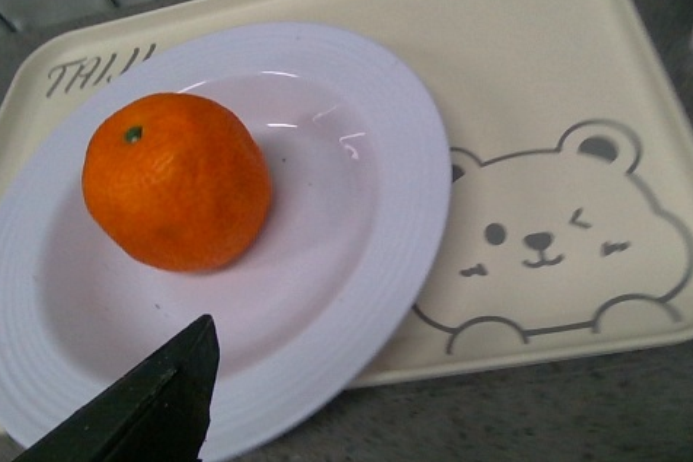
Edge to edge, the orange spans 7.5 centimetres.
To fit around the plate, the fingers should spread 21.6 centimetres.
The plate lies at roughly 24.9 centimetres from the camera.
